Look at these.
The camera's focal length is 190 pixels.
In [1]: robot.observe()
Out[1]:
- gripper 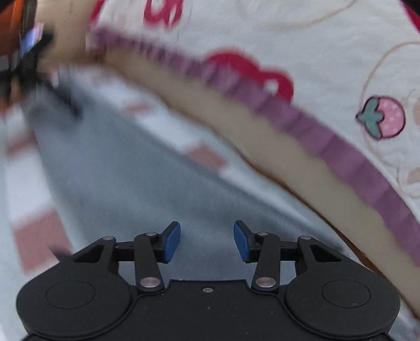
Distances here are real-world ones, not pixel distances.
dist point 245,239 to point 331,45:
10.9 in.
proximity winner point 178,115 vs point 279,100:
Point 279,100.
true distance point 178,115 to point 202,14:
9.0 in.
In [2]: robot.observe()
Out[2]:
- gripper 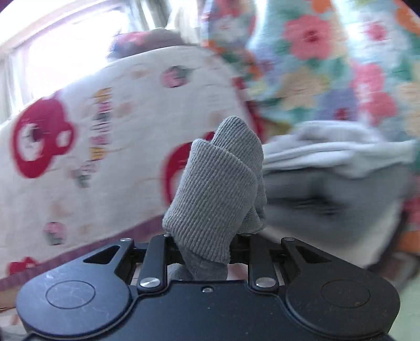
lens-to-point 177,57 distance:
20.7 in.
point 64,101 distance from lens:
16.5 in.
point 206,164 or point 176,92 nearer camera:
Point 206,164.
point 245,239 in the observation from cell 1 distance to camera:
3.9 in.
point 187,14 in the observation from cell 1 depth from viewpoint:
11.9 in.
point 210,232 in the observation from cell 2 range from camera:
3.6 in.
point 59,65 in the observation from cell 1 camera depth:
21.4 in.
